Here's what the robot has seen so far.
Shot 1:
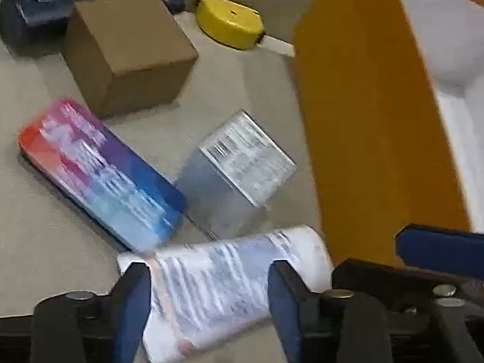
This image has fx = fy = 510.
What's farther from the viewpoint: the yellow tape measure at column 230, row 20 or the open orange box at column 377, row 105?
yellow tape measure
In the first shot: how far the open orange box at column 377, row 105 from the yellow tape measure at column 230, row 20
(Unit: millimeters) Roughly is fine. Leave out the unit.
138
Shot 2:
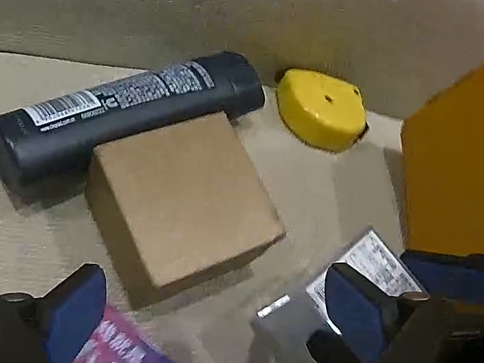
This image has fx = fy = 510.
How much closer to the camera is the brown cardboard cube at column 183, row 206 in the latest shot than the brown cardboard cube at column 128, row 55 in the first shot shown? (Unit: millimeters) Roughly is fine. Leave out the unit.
89
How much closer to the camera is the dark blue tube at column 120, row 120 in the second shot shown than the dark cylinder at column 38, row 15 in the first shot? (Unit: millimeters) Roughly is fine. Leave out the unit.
74
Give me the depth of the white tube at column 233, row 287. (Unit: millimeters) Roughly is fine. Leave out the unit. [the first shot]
254
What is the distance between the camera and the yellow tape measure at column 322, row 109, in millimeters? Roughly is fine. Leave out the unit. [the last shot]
266
